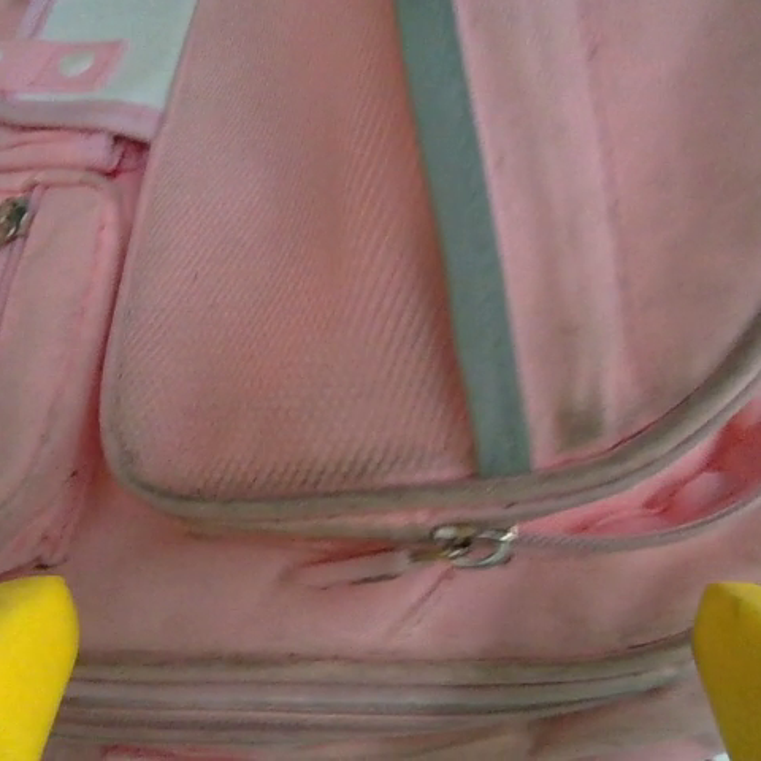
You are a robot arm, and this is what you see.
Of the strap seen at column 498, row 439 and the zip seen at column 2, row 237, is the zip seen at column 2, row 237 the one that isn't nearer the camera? yes
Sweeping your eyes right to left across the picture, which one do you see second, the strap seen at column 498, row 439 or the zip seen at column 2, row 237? the zip
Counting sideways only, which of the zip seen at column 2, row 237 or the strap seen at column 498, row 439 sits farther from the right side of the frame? the zip
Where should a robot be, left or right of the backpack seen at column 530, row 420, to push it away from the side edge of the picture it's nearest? right
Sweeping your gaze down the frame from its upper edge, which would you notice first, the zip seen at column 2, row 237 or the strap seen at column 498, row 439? the zip
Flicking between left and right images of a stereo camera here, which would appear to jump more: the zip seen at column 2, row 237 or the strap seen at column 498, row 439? the strap
